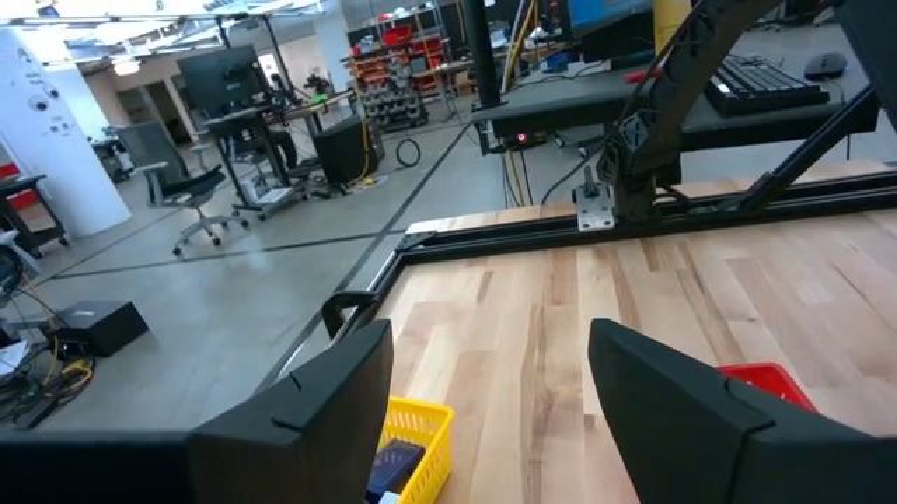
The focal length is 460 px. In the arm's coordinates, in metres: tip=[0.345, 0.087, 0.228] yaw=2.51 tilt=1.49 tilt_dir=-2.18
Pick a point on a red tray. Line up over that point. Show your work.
Red tray: pixel (764, 375)
Going straight down, the gripper lands: below the image
Offset right in the image ≈ 0.164 m
Offset up in the image ≈ 0.161 m
Image right, in the arm's axes = (cos(yaw), sin(yaw)) = (cos(2.51), sin(2.51)) = (-0.807, 0.590)
Image up, in the arm's axes = (-sin(yaw), cos(yaw)) = (-0.590, -0.807)
Move = offset right × image right + offset up × image up = 0.164 × (-0.807, 0.590) + 0.161 × (-0.590, -0.807) = (-0.227, -0.033) m
Target = tip + move = (0.345, 0.087) + (-0.227, -0.033) = (0.118, 0.054) m
Distance to move = √((-0.227)² + (-0.033)²) = 0.229 m
Lined up to begin with (within 0.02 m)? 0.229 ≥ 0.02, so no
